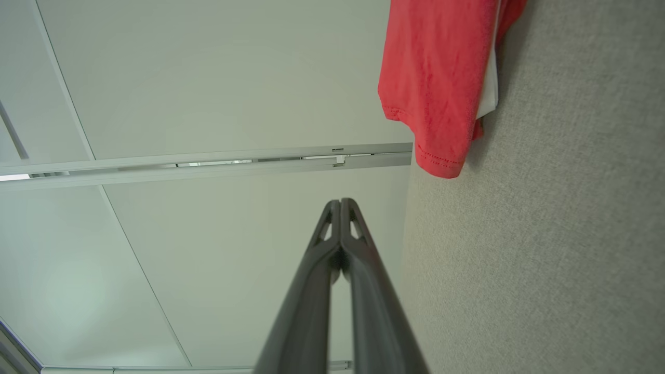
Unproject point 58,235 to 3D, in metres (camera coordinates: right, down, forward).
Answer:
(-0.591, 0.112, 0.519)

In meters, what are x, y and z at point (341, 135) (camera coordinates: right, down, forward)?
(0.014, -0.078, 0.415)

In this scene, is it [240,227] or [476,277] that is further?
[240,227]

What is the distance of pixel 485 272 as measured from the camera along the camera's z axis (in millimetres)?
187

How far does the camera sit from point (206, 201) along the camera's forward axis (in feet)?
1.479

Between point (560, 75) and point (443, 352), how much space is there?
28.0 cm

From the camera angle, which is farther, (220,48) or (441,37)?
(220,48)

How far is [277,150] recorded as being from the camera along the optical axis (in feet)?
1.376

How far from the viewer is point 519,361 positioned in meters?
0.162

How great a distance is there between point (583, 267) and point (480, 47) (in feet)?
0.418

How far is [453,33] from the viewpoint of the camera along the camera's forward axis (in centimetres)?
15.3

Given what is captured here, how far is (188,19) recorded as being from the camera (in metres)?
0.339

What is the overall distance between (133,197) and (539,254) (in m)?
0.557

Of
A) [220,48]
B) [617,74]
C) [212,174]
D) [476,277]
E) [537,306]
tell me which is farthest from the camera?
[212,174]

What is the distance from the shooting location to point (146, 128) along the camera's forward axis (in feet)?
1.296

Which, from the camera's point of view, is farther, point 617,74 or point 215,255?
point 215,255

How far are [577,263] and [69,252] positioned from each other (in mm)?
773

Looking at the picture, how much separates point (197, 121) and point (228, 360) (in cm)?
66.7

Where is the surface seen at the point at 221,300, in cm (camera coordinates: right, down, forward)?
(-24.8, 25.8, 55.8)

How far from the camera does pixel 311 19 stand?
0.354 meters

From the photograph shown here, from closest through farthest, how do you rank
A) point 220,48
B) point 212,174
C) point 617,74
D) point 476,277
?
point 617,74
point 476,277
point 220,48
point 212,174

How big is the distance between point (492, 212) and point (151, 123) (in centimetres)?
46.3

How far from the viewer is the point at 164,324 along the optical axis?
1.940ft
